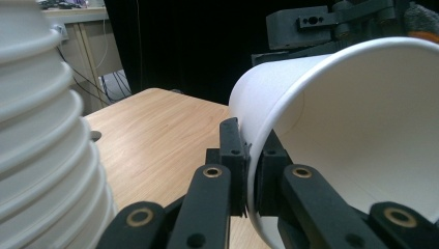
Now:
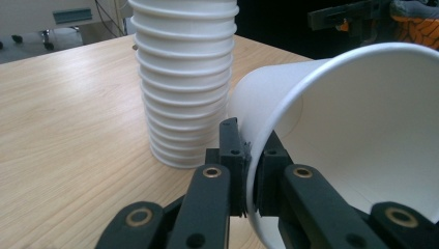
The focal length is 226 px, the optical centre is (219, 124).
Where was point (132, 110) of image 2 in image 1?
out of view
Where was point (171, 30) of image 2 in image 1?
out of view
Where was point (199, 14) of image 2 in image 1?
out of view
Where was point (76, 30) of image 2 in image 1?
hidden
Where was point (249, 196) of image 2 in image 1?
moved
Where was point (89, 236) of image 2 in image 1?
out of view
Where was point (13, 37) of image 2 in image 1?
out of view
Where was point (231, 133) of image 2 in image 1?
on the gripper
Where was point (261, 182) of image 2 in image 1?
on the gripper
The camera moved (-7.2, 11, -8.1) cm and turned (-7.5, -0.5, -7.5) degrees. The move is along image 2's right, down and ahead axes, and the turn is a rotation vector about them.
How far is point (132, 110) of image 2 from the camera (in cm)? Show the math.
In image 1: out of view, so can't triangulate
Depth ≈ 31.7 cm
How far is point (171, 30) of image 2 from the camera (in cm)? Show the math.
In image 1: out of view, so can't triangulate
Depth ≈ 15.9 cm
